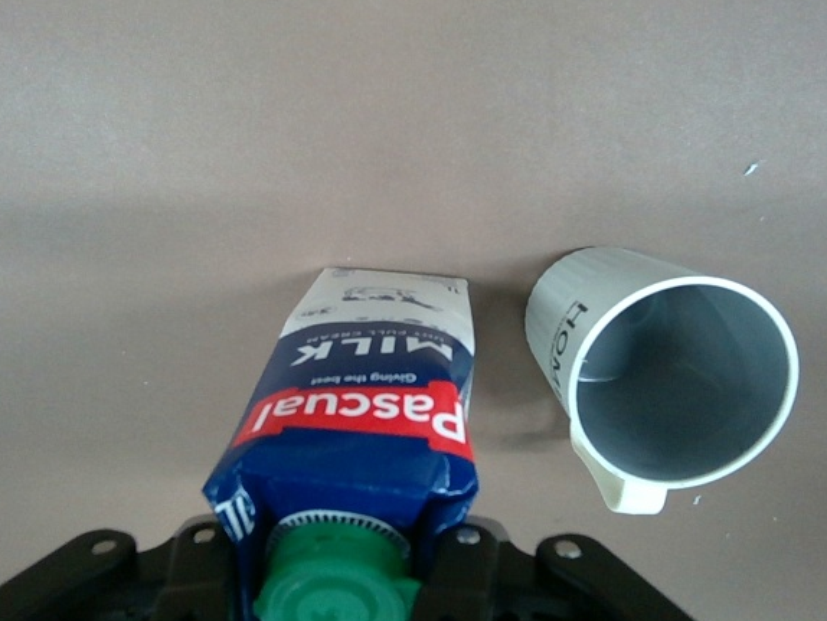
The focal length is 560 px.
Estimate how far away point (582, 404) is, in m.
0.267
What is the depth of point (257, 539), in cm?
11.8
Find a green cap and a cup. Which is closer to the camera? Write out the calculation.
Green cap: at (339, 584), depth ≈ 10.7 cm
Cup: at (667, 360), depth ≈ 27.2 cm
Compare the depths: 10.7 < 27.2
Closer: green cap
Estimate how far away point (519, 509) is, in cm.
32.0
